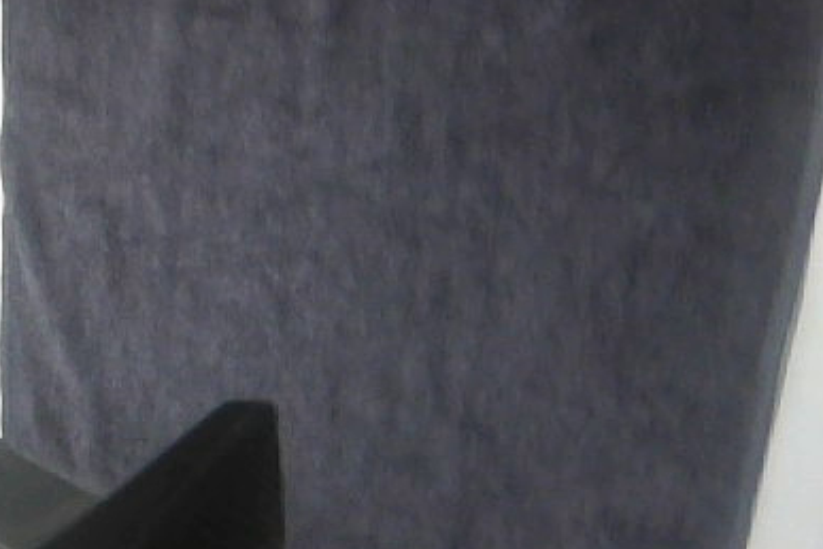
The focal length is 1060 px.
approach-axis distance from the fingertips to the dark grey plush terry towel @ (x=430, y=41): 23.2 cm.
